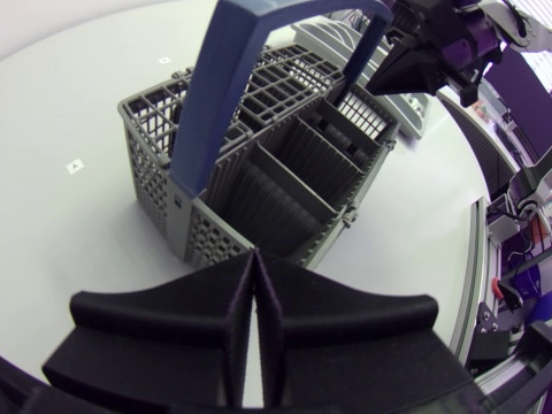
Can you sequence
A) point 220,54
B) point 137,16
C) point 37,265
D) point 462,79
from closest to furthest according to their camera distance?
point 220,54
point 37,265
point 462,79
point 137,16

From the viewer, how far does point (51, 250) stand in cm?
16.9

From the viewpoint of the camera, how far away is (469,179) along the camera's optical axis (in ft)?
1.76

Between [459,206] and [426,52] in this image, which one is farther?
[459,206]

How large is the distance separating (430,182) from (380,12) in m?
0.37

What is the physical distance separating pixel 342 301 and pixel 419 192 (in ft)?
1.39

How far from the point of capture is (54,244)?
17.3 centimetres

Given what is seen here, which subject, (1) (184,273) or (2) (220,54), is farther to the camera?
(1) (184,273)

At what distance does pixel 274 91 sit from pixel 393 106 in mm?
356

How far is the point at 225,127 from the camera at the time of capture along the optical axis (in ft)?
0.30

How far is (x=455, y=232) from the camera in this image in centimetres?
39.6

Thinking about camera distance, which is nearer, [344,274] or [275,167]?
[275,167]

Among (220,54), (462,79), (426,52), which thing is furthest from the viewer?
(426,52)

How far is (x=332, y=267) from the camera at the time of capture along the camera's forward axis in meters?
0.27

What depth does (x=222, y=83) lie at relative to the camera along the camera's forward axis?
0.236 feet

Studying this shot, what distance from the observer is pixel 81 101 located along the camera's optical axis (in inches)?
9.84

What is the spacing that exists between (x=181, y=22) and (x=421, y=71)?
1.565 feet

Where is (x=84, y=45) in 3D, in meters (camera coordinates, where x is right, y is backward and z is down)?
(-0.334, -0.299, -0.281)

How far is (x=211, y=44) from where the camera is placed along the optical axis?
6.5cm

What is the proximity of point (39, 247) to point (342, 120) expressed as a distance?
0.31 m

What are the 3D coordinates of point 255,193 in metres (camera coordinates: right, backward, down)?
(-0.015, -0.188, -0.010)

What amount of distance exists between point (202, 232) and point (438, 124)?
29.12 inches

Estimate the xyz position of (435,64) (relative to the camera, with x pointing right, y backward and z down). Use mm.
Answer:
(169, -203, -141)
